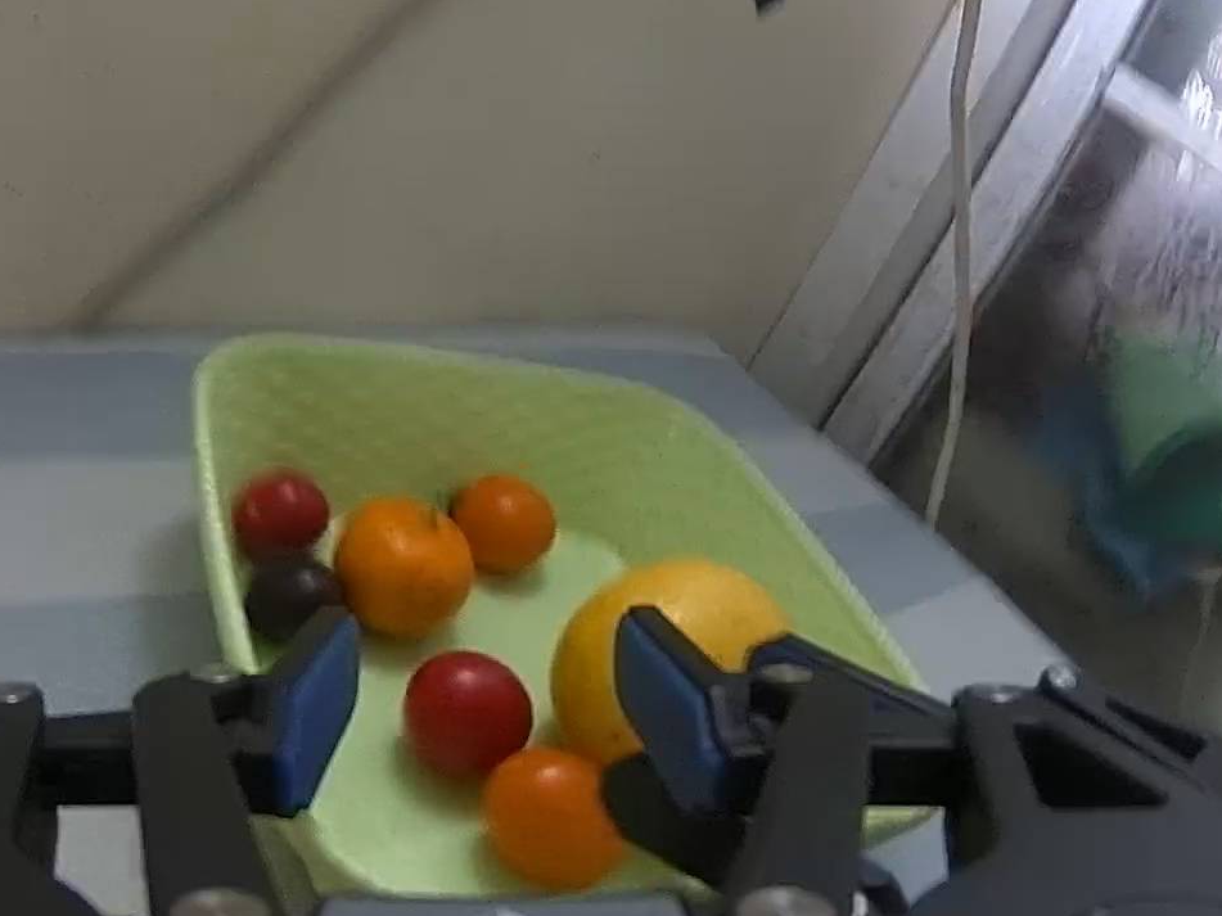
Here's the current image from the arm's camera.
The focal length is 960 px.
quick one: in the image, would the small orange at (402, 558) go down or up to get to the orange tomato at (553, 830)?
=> Down
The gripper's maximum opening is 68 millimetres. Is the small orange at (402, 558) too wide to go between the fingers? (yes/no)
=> No
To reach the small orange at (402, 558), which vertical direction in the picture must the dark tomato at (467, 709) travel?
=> Up
